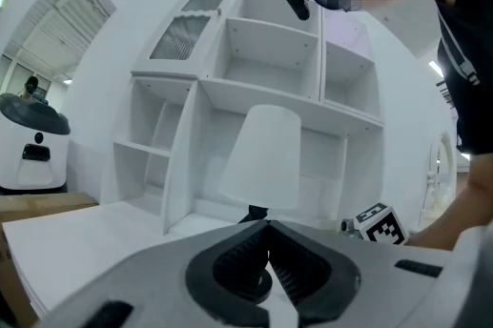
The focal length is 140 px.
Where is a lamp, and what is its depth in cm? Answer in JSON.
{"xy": [260, 175], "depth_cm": 21.2}
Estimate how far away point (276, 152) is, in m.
0.23
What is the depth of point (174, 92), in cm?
48.2
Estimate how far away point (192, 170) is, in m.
0.50
